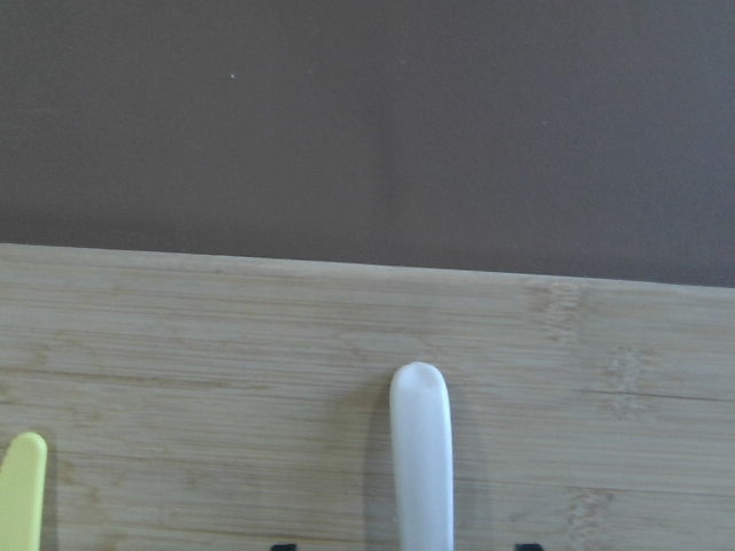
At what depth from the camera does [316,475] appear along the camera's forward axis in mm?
166

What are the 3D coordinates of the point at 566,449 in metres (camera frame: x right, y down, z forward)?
(0.061, 0.053, 0.165)

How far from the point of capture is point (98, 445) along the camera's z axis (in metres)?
0.17

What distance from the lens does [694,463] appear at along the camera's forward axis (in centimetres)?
16.5

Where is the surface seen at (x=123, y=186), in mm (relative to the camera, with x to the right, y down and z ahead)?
(-81, -30, 176)

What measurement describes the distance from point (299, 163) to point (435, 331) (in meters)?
0.07

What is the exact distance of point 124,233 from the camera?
0.18 meters

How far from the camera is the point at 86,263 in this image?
6.40 inches

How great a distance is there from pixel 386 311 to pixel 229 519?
8.1 centimetres

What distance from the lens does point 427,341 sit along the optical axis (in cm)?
16.4

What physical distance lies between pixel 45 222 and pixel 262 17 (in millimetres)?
98

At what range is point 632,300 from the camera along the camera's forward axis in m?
0.16

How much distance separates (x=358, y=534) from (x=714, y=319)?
128mm

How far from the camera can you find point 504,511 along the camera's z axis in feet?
0.54

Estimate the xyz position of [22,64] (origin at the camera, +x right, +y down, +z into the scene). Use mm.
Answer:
(-113, -70, 174)

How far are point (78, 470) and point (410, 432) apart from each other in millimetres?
104

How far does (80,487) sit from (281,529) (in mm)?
64

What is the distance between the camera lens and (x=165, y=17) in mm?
173
